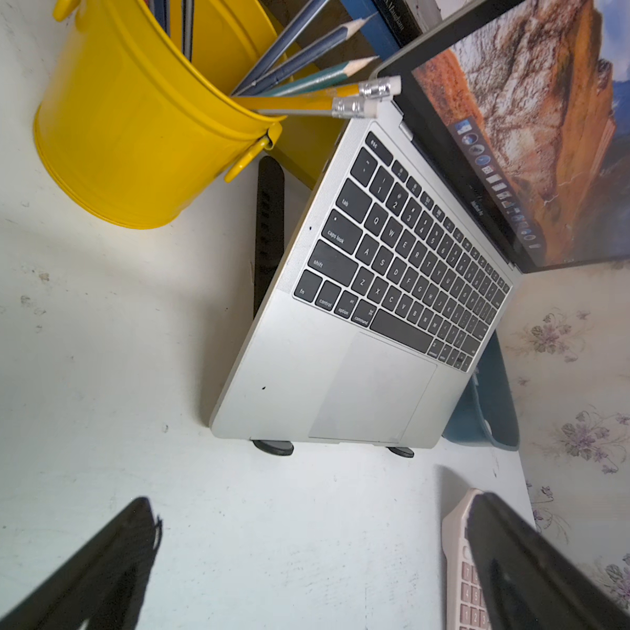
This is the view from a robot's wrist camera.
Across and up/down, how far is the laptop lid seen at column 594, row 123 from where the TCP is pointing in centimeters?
18.7 cm right, then 8.6 cm up
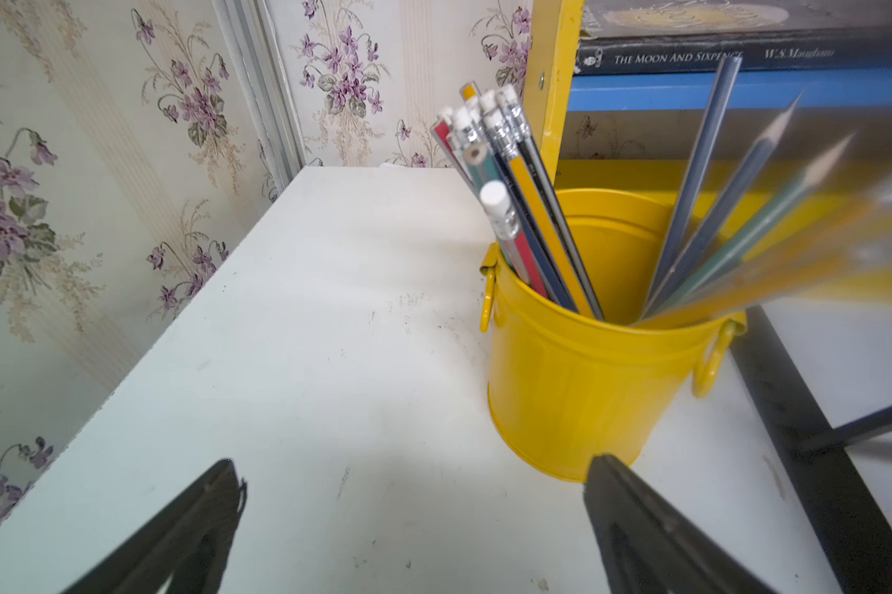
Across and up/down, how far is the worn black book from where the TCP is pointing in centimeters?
23.3 cm right, then 11.3 cm up
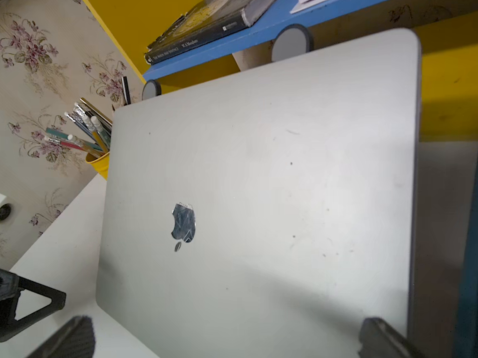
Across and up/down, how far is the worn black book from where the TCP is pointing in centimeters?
1.5 cm right, then 10.3 cm up
